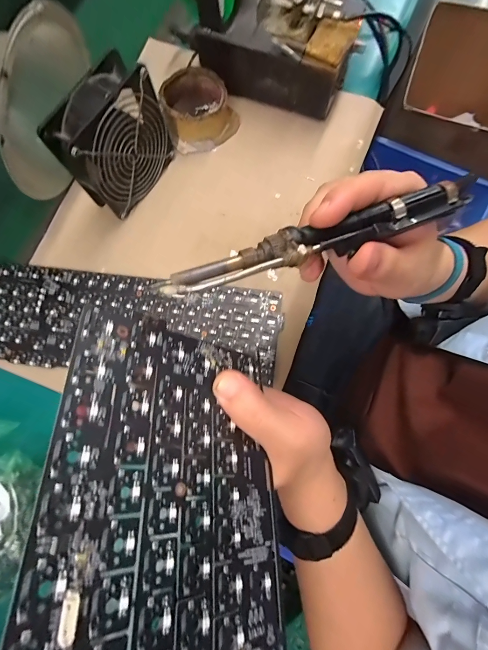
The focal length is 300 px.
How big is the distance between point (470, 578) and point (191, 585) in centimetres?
17.0

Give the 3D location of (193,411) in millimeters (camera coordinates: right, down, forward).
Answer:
(-29, 49, 171)

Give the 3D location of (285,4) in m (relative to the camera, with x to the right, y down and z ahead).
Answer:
(0.048, -0.369, 0.346)

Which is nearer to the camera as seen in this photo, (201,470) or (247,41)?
(201,470)

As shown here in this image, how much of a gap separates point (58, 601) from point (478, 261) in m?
0.38

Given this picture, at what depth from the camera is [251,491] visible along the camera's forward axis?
174 mm

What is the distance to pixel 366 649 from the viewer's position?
267mm

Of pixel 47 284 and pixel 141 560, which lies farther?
pixel 47 284

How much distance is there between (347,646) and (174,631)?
0.25 metres

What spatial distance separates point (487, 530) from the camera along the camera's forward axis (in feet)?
0.63

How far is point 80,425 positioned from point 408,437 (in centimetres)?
28.3

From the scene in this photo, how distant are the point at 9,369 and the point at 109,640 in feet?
1.08

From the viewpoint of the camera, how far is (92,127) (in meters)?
0.28

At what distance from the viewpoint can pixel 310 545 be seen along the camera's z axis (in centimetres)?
23.6

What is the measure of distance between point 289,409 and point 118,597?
0.398 feet

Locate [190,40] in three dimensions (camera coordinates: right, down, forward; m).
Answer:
(-0.067, -0.357, 0.377)

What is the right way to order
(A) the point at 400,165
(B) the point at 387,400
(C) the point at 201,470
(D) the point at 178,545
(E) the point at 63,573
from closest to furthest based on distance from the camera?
(E) the point at 63,573
(D) the point at 178,545
(C) the point at 201,470
(B) the point at 387,400
(A) the point at 400,165

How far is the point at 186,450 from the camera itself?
159mm

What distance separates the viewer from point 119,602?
0.12 meters

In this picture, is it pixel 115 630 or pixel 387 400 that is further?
pixel 387 400

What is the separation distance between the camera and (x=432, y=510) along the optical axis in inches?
8.90

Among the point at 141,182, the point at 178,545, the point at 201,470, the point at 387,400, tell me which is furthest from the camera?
the point at 141,182

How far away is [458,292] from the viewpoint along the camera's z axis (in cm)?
30.4
